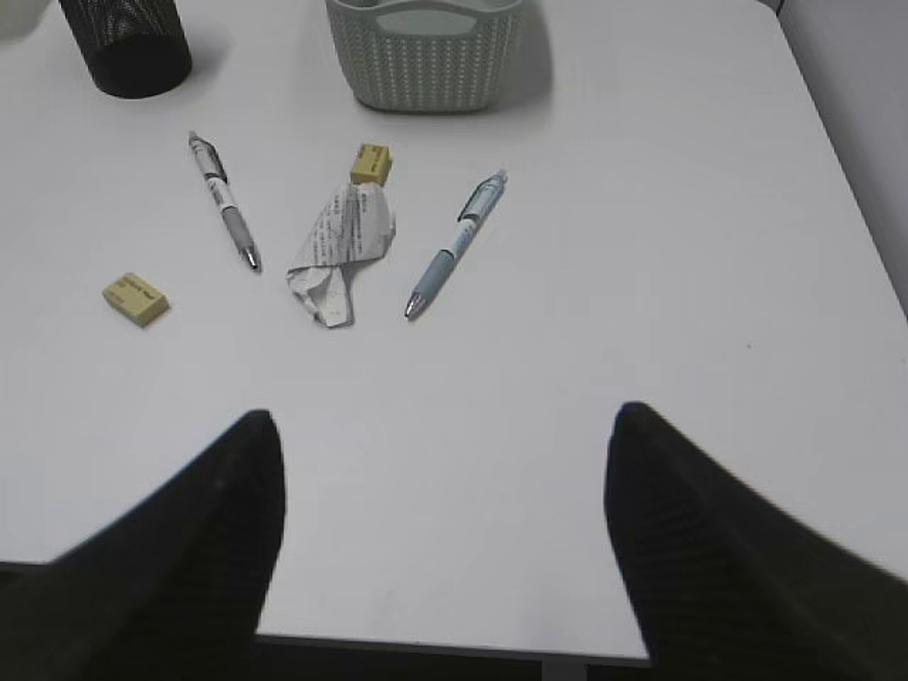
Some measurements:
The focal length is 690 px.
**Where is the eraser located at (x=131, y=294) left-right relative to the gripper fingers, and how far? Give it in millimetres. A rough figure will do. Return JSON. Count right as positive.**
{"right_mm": -181}

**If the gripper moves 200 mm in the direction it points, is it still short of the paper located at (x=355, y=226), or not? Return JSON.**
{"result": true}

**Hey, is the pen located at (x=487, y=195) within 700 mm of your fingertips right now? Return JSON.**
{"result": true}

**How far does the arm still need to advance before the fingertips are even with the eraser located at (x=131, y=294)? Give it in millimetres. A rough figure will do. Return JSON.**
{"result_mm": 283}

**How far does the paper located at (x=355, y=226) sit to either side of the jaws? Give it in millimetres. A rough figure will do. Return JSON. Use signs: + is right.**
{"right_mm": -53}

